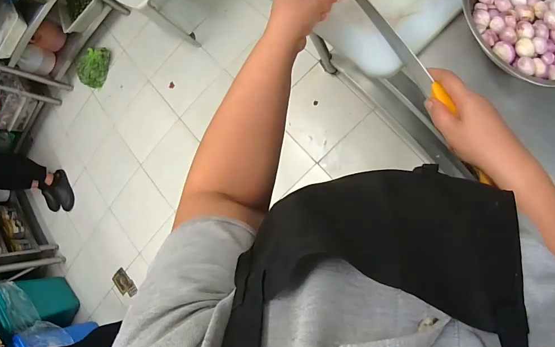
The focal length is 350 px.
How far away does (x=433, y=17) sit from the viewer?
1.422 feet

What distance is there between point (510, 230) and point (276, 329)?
0.580 feet

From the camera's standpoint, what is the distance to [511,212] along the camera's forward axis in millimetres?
221

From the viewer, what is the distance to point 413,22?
1.442ft

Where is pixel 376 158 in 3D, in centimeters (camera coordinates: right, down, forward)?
(36.6, -6.0, 126.2)

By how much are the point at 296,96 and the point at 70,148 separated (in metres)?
1.338

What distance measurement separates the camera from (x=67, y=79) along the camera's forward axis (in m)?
1.871

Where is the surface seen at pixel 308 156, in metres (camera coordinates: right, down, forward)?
(0.119, -0.064, 1.325)

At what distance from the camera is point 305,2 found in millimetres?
389

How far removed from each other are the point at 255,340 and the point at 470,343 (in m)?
0.121

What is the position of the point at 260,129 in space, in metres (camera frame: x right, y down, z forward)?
(-0.017, -0.046, 0.360)

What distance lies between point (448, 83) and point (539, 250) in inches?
8.05

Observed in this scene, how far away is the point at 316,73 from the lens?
1.314 meters

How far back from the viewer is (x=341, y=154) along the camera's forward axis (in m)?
1.299

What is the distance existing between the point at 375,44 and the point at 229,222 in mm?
324

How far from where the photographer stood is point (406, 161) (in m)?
1.201

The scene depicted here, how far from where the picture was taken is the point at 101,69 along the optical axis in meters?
1.640
